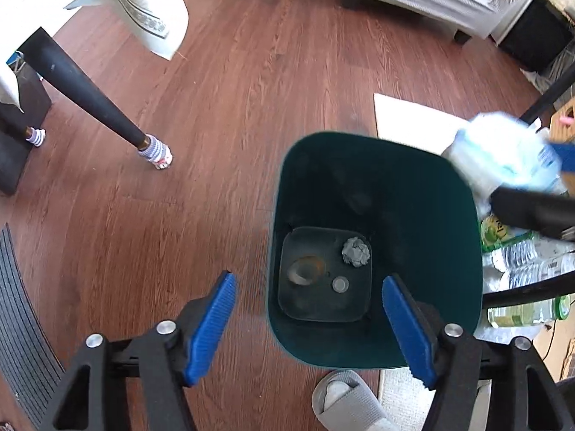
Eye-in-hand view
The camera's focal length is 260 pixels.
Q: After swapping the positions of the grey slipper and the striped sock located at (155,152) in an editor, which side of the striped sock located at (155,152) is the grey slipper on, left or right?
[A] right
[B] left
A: B
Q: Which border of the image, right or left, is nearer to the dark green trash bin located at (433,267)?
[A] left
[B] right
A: B
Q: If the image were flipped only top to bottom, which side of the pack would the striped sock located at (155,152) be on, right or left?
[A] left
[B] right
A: A
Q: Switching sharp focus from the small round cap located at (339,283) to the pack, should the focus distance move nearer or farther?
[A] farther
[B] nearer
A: B
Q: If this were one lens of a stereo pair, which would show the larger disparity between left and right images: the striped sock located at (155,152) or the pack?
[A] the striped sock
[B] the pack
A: B
